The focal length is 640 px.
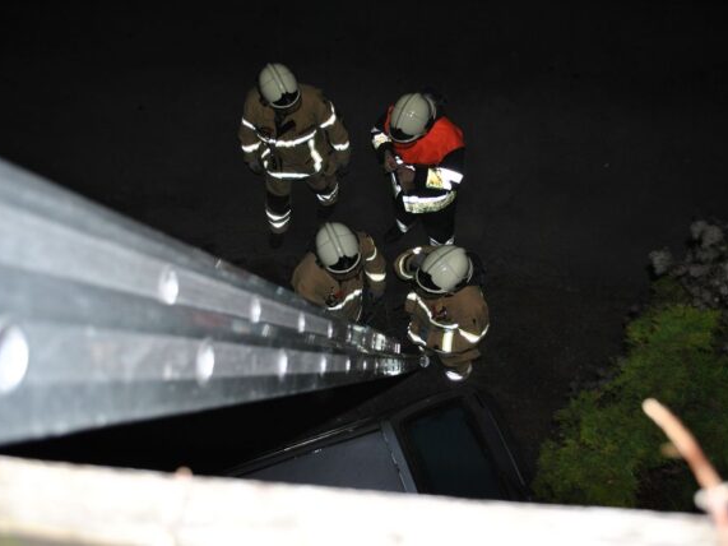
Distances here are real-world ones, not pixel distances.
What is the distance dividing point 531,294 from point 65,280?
5.08m

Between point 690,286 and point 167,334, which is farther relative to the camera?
point 690,286

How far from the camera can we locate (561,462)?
4370mm

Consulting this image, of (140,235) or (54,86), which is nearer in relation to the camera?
(140,235)

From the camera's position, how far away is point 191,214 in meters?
6.19

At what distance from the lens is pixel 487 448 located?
14.6ft

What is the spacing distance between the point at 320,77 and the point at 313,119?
5.63 ft

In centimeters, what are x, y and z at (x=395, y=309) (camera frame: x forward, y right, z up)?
(581, 29, -33)

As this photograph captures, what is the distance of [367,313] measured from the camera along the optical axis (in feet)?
18.0

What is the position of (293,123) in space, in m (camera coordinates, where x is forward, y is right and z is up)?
(4.88, -0.54, 1.15)

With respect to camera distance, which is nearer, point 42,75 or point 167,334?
point 167,334

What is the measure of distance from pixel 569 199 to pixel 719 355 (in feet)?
7.36

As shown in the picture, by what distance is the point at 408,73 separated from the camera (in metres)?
6.42

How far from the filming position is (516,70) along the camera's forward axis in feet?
20.8

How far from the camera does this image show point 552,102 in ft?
20.4

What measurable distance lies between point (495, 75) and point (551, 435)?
3.48 metres

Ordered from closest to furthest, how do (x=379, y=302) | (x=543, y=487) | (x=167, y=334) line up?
(x=167, y=334)
(x=543, y=487)
(x=379, y=302)

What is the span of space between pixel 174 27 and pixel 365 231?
10.4ft

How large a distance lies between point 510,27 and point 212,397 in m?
6.00

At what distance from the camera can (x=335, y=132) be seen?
5.06 metres

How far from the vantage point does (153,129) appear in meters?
6.49

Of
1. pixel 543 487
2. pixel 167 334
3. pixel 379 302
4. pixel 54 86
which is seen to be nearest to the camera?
pixel 167 334

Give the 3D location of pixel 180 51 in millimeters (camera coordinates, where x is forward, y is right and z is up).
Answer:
(6721, -1950, 2348)
